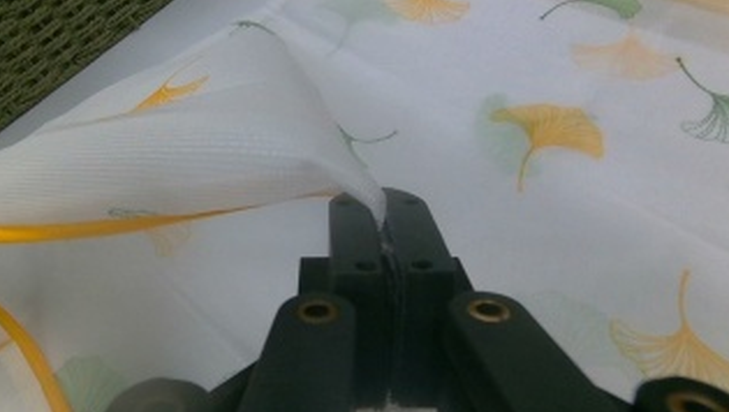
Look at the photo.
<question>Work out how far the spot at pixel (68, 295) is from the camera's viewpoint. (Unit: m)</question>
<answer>Approximately 0.231 m.</answer>
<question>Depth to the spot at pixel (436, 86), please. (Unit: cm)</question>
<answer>Approximately 27.8 cm.</answer>
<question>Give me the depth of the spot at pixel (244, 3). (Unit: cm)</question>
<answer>Approximately 34.2 cm.</answer>
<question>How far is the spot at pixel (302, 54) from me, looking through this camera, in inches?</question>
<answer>Approximately 11.9 in.</answer>
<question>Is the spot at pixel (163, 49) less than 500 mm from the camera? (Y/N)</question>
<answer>Y.</answer>
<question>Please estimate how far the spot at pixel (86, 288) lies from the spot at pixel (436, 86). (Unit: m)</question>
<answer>Approximately 0.207 m.</answer>
